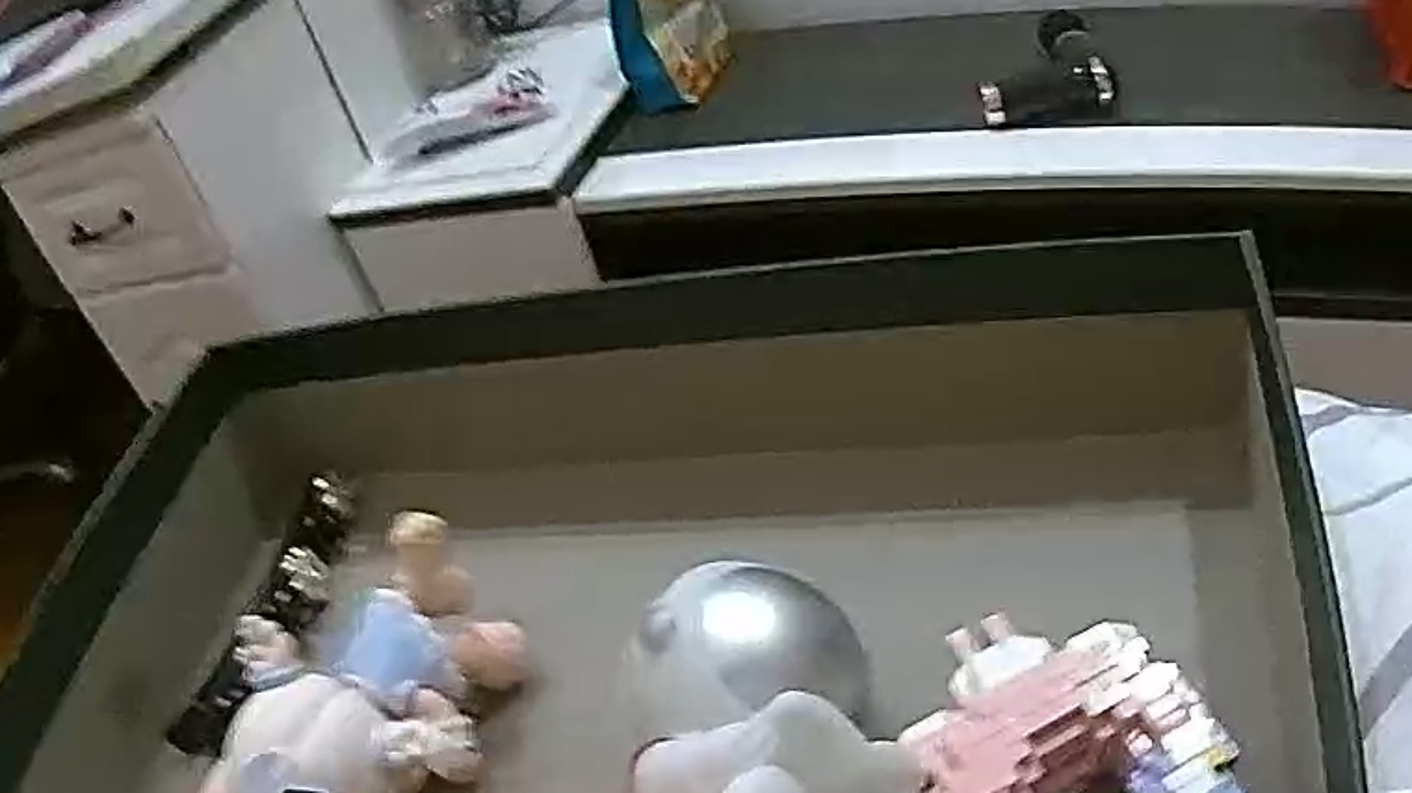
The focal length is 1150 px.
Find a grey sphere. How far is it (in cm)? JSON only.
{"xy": [734, 637], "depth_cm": 19.2}
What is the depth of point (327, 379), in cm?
29.3
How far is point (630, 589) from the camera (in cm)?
26.9
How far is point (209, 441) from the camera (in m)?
0.29
